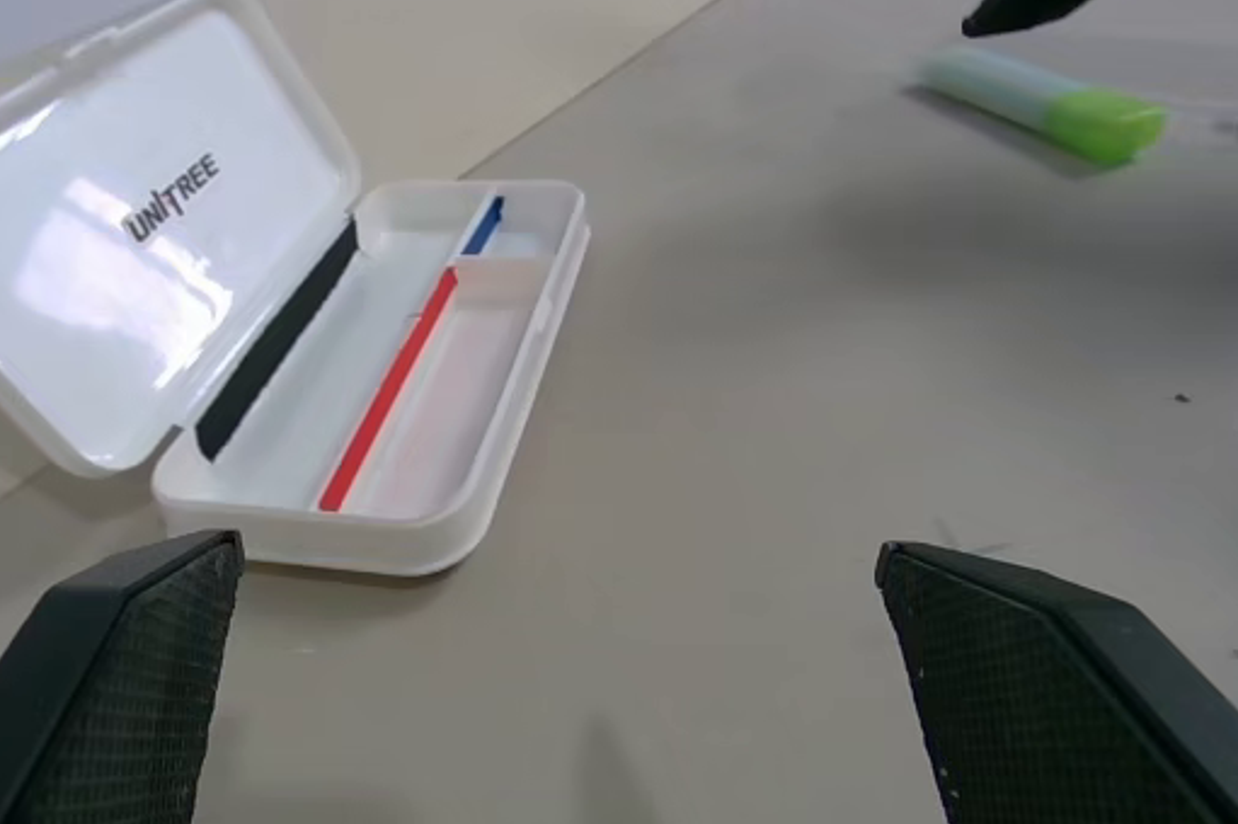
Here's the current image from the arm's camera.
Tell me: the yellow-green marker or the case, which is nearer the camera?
the case

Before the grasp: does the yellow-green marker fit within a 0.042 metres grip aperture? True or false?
true

